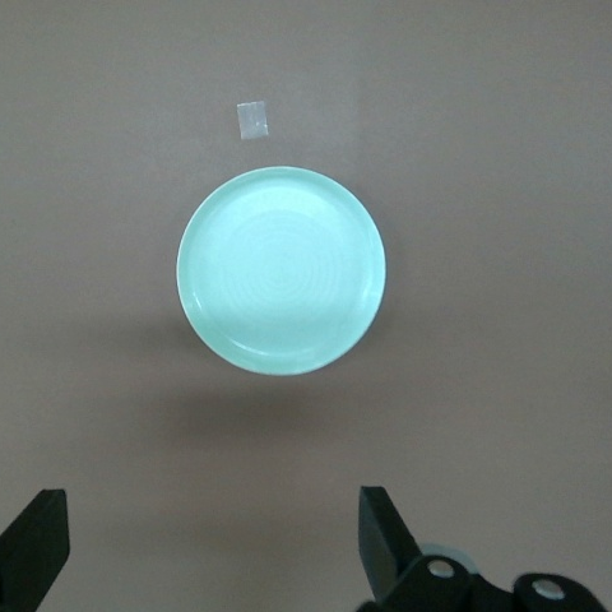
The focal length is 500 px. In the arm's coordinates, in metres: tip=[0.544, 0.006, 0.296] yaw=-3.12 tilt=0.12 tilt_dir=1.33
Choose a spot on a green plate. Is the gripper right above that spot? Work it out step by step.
Green plate: at (282, 267)
Where the gripper would land: (243, 313)
Gap right in the picture ≈ 0.036 m
Gap up in the picture ≈ 0.042 m
Picture right, in the arm's axes = (cos(yaw), sin(yaw)) = (cos(-3.12), sin(-3.12)) = (-1.000, -0.022)
Picture up, in the arm's axes = (-sin(yaw), cos(yaw)) = (0.022, -1.000)
Move = gap right × picture right + gap up × picture up = 0.036 × (-1.000, -0.022) + 0.042 × (0.022, -1.000) = (-0.035, -0.043) m
New position = tip + move = (0.544, 0.006) + (-0.035, -0.043) = (0.509, -0.037) m
Distance to move = √((-0.035)² + (-0.043)²) = 0.055 m
Lined up (within 0.02 m)? 0.055 ≥ 0.02, so no
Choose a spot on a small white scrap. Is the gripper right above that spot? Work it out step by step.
Small white scrap: at (250, 111)
Where the gripper would land: (243, 313)
Gap right in the picture ≈ 0.009 m
Gap up in the picture ≈ 0.178 m
Picture right, in the arm's axes = (cos(yaw), sin(yaw)) = (cos(-3.12), sin(-3.12)) = (-1.000, -0.022)
Picture up, in the arm's axes = (-sin(yaw), cos(yaw)) = (0.022, -1.000)
Move = gap right × picture right + gap up × picture up = 0.009 × (-1.000, -0.022) + 0.178 × (0.022, -1.000) = (-0.005, -0.178) m
New position = tip + move = (0.544, 0.006) + (-0.005, -0.178) = (0.539, -0.172) m
Distance to move = √((-0.005)² + (-0.178)²) = 0.178 m
Lined up (within 0.02 m)? 0.178 ≥ 0.02, so no
